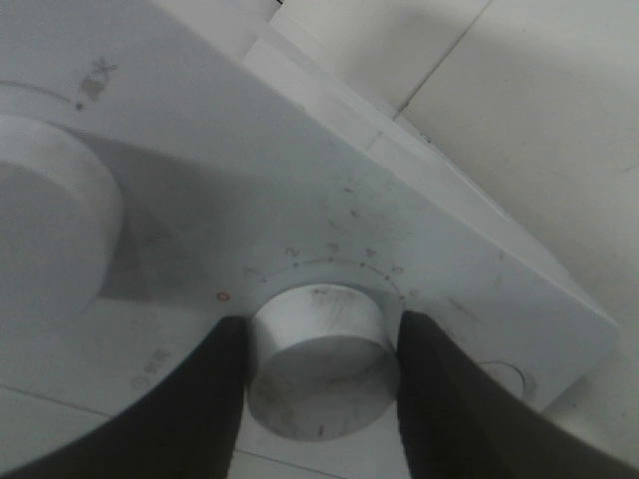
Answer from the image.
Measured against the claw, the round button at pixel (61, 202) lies left.
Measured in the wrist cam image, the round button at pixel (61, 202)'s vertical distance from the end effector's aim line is 4.6 centimeters up.
